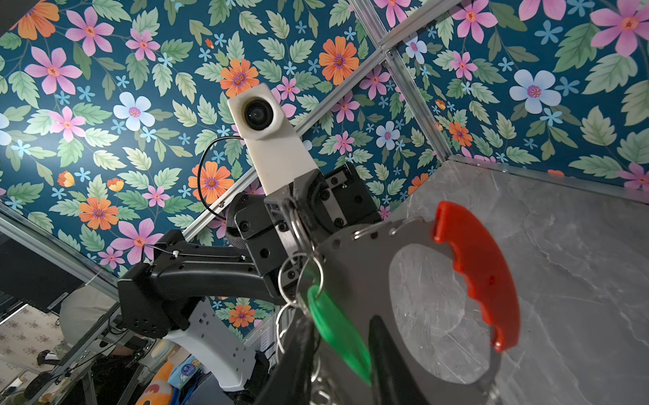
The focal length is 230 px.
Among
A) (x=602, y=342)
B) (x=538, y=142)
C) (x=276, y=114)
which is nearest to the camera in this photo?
(x=276, y=114)

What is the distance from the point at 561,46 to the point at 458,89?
23.5 centimetres

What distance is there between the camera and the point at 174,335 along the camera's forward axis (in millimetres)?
376

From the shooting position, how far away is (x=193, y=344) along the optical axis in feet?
1.313

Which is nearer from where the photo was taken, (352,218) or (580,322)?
(352,218)

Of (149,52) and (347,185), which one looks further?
(149,52)

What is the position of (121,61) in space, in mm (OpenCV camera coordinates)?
(-493, -323, 591)

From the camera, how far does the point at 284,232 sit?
0.168m

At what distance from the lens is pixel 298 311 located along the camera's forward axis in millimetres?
106

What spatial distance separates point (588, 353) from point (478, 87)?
47.9 centimetres

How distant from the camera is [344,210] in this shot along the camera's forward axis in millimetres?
184

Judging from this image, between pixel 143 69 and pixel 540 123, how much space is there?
913 mm

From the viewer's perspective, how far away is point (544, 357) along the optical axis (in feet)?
0.982

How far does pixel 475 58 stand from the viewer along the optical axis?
17.76 inches

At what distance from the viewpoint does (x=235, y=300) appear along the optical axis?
32.62 inches

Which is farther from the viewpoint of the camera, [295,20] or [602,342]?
[295,20]

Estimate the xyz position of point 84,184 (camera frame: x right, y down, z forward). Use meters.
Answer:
(-0.629, -0.044, 0.655)

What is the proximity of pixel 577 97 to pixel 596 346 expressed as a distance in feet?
1.138

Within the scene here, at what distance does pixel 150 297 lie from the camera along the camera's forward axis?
1.034 ft

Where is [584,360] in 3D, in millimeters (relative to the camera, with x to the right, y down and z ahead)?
(326, 188, 272)

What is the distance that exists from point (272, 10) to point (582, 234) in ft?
2.652

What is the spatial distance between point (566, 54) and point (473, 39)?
16.1 cm

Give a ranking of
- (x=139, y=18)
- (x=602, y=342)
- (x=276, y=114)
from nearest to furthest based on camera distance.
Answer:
(x=276, y=114) < (x=602, y=342) < (x=139, y=18)
